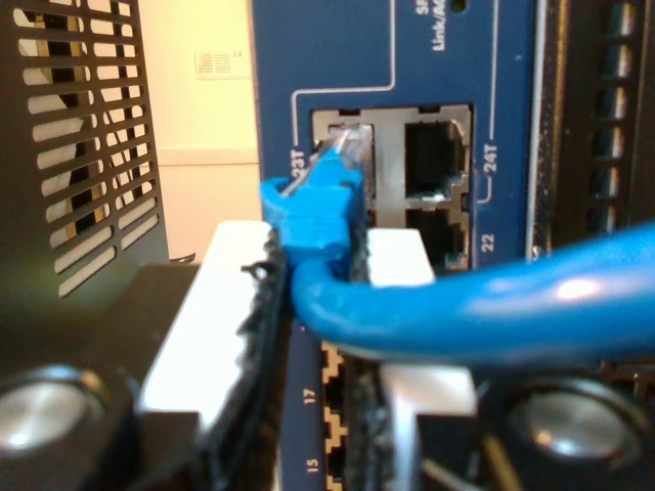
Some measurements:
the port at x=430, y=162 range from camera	11 cm
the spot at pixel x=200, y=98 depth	262 cm
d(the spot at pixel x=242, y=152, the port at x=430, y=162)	292 cm
